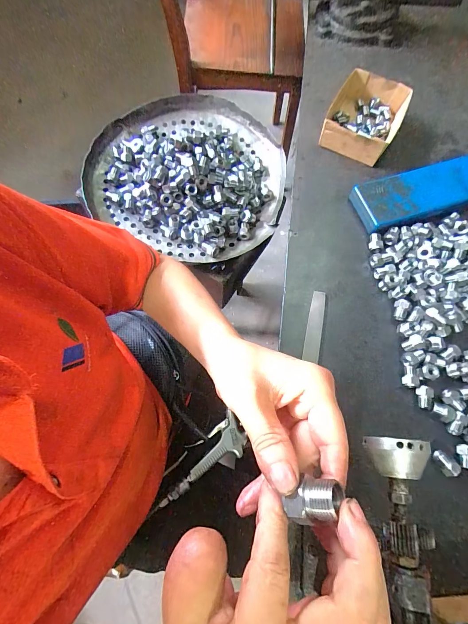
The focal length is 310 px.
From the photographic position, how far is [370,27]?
67.2cm

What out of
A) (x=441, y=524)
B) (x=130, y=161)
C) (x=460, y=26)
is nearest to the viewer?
(x=441, y=524)

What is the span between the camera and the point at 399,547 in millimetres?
247

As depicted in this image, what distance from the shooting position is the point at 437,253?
50.9cm

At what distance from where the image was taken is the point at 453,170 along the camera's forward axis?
0.559 meters

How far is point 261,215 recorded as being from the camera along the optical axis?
1.947 ft

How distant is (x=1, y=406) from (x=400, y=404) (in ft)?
1.516

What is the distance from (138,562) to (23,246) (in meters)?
0.492

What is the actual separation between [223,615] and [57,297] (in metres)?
0.226

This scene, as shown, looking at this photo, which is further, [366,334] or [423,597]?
[366,334]

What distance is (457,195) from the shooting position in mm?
548

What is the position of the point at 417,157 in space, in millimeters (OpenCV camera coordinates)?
(370, -312, 622)

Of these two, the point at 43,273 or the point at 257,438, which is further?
the point at 43,273

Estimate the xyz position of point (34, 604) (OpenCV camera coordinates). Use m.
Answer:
(-0.136, 0.199, 0.211)

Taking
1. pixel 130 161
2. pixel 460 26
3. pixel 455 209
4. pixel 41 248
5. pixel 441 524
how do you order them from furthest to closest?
pixel 460 26, pixel 130 161, pixel 455 209, pixel 441 524, pixel 41 248

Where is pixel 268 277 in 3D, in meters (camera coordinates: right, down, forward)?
(0.131, -0.131, 1.183)

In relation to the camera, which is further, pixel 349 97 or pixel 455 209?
pixel 349 97

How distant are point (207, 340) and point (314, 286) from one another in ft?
0.975

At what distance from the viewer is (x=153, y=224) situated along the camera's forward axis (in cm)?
58.2

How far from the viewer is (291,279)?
51.0 centimetres

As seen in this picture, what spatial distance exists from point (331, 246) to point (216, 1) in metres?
1.076

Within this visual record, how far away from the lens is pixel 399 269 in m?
0.507

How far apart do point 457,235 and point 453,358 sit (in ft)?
0.700
